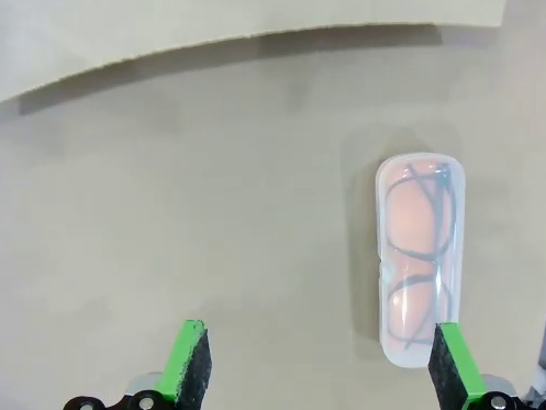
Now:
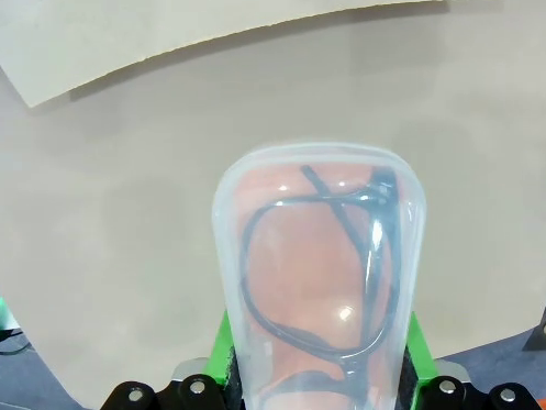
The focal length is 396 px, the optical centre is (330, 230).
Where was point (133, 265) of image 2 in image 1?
[74, 315]
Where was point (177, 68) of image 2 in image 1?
[140, 85]
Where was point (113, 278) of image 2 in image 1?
[52, 329]
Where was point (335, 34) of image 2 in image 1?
[320, 59]
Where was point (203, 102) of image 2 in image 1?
[166, 127]
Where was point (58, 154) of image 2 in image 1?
[2, 175]
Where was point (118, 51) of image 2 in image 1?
[77, 51]
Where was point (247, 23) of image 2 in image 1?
[225, 31]
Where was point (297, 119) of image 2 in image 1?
[271, 153]
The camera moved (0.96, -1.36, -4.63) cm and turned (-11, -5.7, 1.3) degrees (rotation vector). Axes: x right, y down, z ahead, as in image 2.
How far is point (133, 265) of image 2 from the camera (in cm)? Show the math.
Match in image 1: (74, 315)
Lens distortion: too large to triangulate
Depth ≈ 32.8 cm
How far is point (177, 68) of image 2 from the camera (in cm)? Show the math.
Match in image 1: (140, 85)
Lens distortion: too large to triangulate
Depth ≈ 25.7 cm
